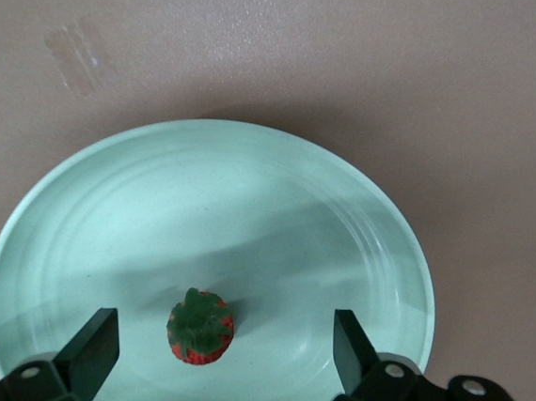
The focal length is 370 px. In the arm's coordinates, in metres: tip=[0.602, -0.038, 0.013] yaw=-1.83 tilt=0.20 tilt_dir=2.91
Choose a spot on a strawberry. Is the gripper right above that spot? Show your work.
Strawberry: pixel (198, 327)
Going straight down, the gripper lands at: (227, 317)
Offset right in the image ≈ -0.012 m
Offset up in the image ≈ 0.001 m
Image right, in the arm's axes = (cos(yaw), sin(yaw)) = (cos(-1.83), sin(-1.83)) = (-0.256, -0.967)
Image up, in the arm's axes = (-sin(yaw), cos(yaw)) = (0.967, -0.256)
Move = offset right × image right + offset up × image up = -0.012 × (-0.256, -0.967) + 0.001 × (0.967, -0.256) = (0.004, 0.011) m
Goal = tip + move = (0.602, -0.038) + (0.004, 0.011) = (0.606, -0.027) m
Length of the move = √(0.004² + 0.011²) = 0.012 m
Lined up (within 0.02 m)? 0.012 < 0.02, so yes
